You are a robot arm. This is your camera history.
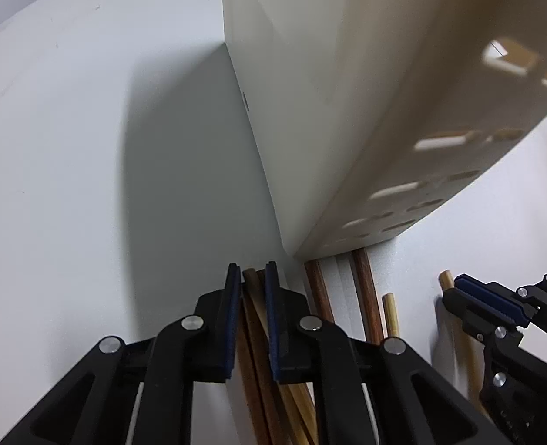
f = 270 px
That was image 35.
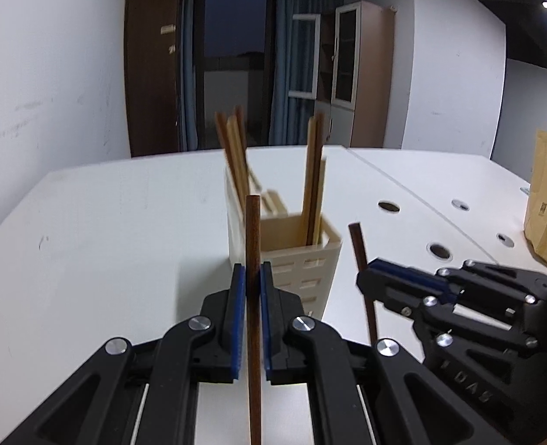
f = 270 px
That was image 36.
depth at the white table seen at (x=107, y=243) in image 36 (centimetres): 42.0
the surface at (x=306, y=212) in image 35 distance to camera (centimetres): 8.9
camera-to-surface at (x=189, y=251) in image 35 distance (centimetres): 12.0
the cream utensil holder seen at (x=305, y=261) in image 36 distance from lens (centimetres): 19.8
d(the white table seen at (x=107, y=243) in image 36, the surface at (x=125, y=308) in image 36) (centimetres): 16.9
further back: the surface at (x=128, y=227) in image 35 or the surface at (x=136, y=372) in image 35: surface at (x=128, y=227) in image 35
